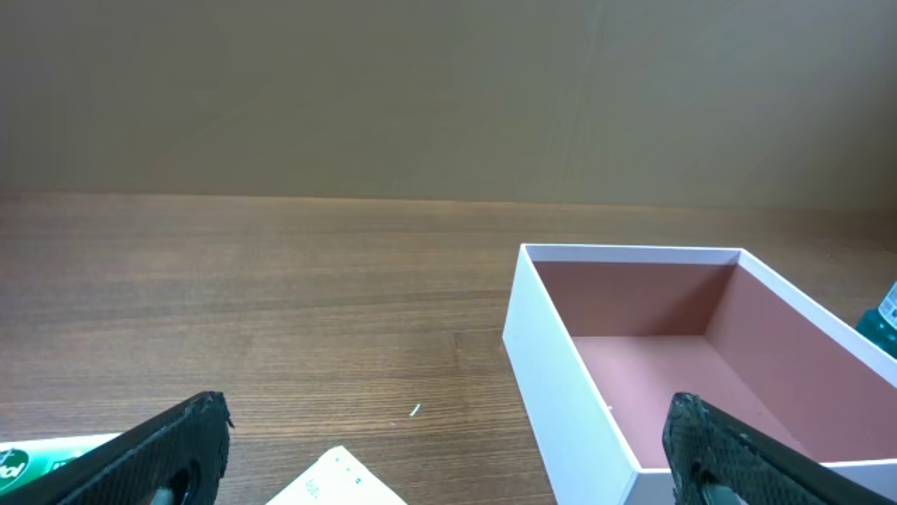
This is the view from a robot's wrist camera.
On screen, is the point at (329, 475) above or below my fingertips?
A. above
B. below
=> B
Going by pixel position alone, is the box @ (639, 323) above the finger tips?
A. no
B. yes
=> B
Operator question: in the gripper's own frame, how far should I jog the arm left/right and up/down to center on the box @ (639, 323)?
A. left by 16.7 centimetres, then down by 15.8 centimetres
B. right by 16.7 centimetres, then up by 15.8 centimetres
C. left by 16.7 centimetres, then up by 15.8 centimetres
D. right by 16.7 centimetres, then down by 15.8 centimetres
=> D
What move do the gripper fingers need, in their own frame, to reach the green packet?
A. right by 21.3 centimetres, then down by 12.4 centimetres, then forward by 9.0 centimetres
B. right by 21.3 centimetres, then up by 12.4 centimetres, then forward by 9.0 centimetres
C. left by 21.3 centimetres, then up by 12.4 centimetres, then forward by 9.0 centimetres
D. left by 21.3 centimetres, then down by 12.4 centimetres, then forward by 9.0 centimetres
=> D
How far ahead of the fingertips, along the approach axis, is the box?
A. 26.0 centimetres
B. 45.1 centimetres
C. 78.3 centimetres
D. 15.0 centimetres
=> A
